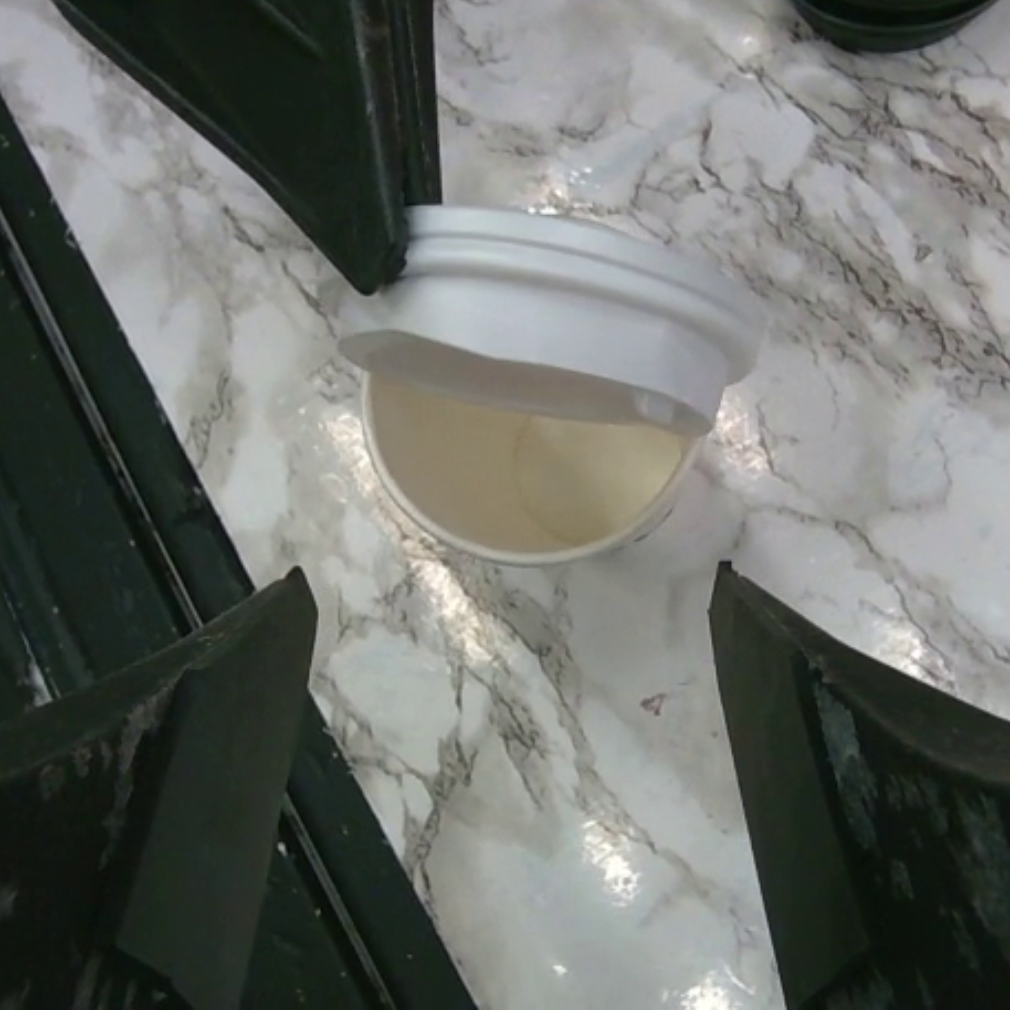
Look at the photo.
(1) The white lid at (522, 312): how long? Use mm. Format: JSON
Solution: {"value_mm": 65}
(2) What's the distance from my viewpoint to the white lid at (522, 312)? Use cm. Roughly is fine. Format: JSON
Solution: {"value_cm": 14}
